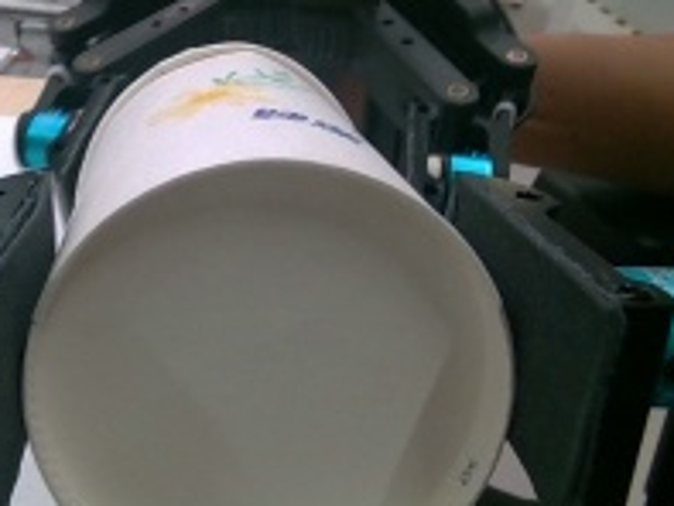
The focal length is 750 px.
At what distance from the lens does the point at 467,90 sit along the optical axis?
7.48 inches

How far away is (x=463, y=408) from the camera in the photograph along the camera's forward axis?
90mm

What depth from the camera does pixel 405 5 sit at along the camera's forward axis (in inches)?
8.66

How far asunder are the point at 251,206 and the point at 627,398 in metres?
0.043

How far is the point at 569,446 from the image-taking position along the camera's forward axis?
3.41 inches

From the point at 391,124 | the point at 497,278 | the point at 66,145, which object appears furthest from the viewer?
the point at 391,124

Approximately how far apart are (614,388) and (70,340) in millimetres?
57

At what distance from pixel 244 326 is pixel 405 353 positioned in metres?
0.018

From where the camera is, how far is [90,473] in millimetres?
82

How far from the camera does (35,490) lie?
0.785 ft

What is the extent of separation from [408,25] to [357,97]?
0.024 m

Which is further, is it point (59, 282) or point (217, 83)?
point (217, 83)

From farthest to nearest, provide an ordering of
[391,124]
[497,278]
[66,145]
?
[391,124] → [66,145] → [497,278]

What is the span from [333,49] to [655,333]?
15.1cm

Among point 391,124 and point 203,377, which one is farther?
point 391,124

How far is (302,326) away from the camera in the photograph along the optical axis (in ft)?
0.276

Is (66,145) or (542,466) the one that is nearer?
(542,466)

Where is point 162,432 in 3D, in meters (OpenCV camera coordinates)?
(-0.020, 0.020, 0.083)

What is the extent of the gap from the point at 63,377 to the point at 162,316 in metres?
0.013

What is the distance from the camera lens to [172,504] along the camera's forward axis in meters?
0.085

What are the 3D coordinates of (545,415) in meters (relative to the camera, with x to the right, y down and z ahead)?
(0.023, 0.018, 0.091)

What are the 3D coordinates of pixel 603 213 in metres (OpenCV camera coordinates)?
(0.123, -0.020, 0.384)

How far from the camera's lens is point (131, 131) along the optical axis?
10.4 cm
